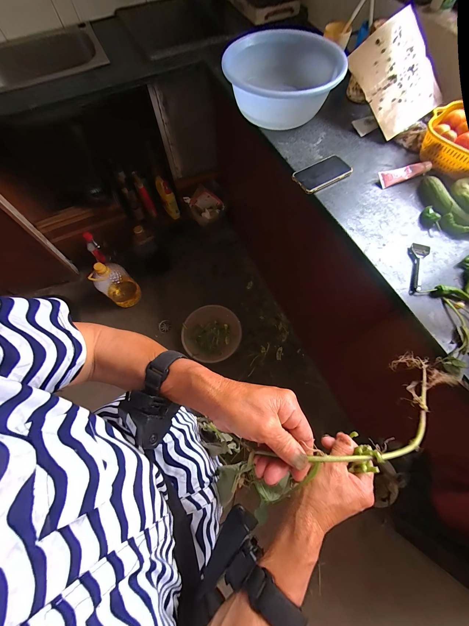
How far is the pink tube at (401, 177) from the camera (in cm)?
58.7
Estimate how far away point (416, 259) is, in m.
0.487
